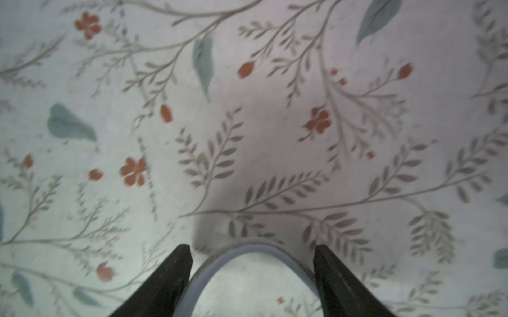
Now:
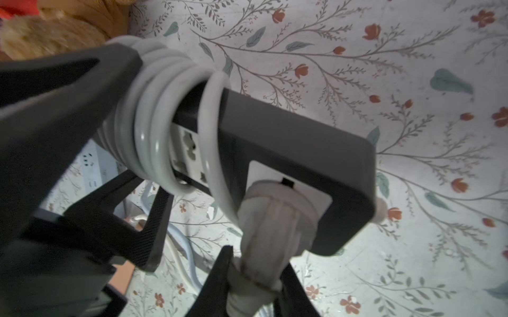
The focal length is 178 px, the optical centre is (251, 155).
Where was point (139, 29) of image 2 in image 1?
out of view
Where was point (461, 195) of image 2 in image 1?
[109, 285]
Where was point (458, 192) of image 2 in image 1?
[105, 281]
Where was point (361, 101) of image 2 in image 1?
out of view
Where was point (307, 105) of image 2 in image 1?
out of view
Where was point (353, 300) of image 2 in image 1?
out of view
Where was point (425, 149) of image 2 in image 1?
[60, 227]
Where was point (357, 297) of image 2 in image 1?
out of view
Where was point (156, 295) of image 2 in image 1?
out of view
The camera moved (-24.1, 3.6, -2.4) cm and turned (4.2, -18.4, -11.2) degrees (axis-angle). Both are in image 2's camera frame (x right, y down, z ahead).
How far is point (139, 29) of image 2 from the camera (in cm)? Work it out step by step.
Match in image 1: out of view, so can't triangulate
Estimated depth ≈ 31.1 cm
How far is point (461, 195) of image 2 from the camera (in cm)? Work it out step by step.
Match in image 1: (109, 285)
Lens distortion: small, but non-square pixels can throw off triangulation
Estimated depth ≈ 15.1 cm
